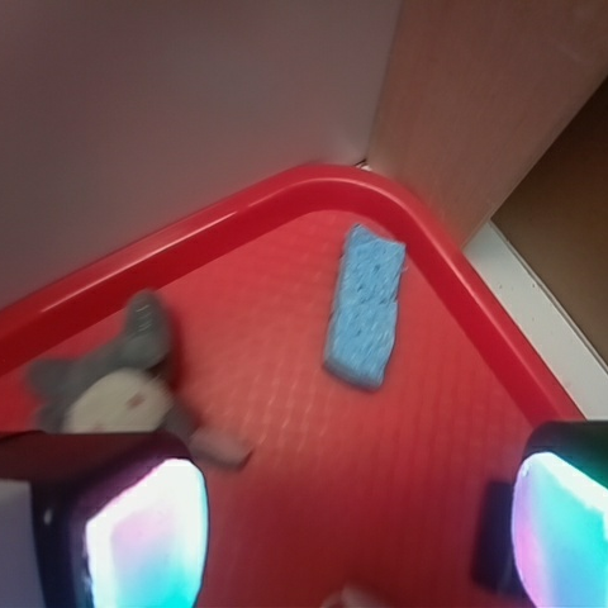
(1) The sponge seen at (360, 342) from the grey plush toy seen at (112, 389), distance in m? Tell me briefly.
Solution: Roughly 0.094 m in a straight line.
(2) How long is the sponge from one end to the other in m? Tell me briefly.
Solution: Around 0.068 m, longest side.
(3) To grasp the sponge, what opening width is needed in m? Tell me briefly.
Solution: Looks like 0.028 m.
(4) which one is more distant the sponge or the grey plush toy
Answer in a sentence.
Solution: The sponge sits farther back.
